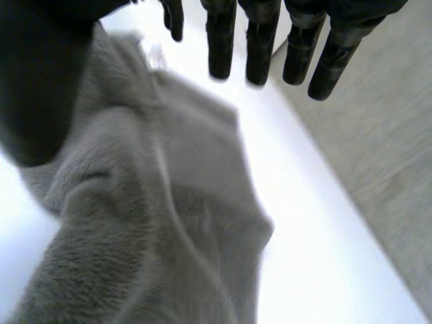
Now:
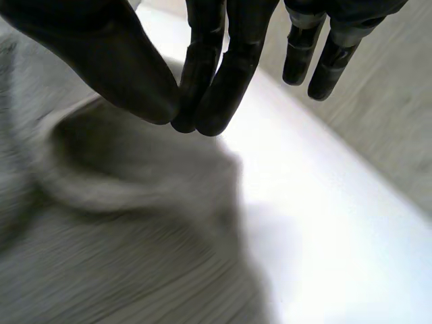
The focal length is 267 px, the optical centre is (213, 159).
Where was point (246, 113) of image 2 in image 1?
[281, 171]
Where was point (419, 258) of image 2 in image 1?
out of view
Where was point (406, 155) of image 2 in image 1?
[424, 254]
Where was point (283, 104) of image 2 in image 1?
[315, 165]
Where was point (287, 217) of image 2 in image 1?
[300, 296]
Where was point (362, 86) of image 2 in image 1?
[396, 171]
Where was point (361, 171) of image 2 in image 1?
[375, 255]
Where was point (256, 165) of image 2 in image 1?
[281, 232]
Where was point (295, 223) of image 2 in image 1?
[305, 304]
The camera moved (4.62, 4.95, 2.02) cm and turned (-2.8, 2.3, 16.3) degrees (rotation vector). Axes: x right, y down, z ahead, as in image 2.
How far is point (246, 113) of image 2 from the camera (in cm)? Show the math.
Same point in image 1: (281, 171)
Lens distortion: small
Corrected for the turn = (281, 171) rotated by (2.8, -2.3, -16.3) degrees = (269, 140)
Parallax in y = 140 − 113 = 27 px
Pixels from centre = 140 − 159 = -19 px
Depth = (focal length × move down − pixels from centre × move ahead) / parallax = (267 × 4.95 − (-19) × 2.02) / 27 = (1321.65 − (-38.38)) / 27 = 1360.03 / 27 = 50.4 cm
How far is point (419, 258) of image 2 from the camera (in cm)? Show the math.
Same point in image 1: out of view, so can't triangulate
Estimated depth ≈ 39.3 cm
